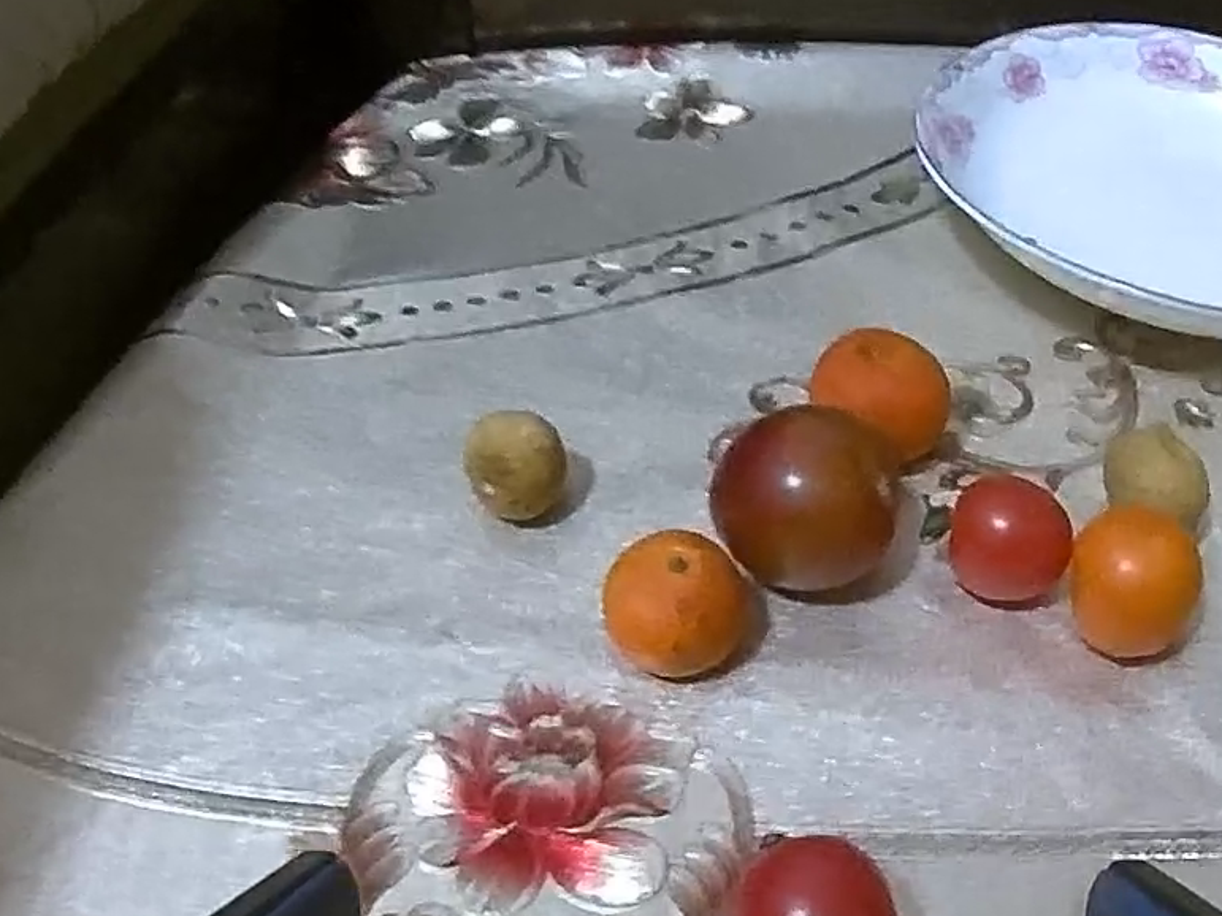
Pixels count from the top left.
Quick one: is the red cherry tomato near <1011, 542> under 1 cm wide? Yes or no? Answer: no
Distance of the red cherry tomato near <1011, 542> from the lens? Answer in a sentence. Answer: I'd say 25.3 cm.
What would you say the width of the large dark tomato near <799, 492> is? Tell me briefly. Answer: Roughly 4.0 cm.
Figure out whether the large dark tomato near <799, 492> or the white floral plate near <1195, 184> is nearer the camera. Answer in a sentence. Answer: It's the large dark tomato.
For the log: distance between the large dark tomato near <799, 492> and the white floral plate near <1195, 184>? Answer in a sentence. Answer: I get 22.0 cm.
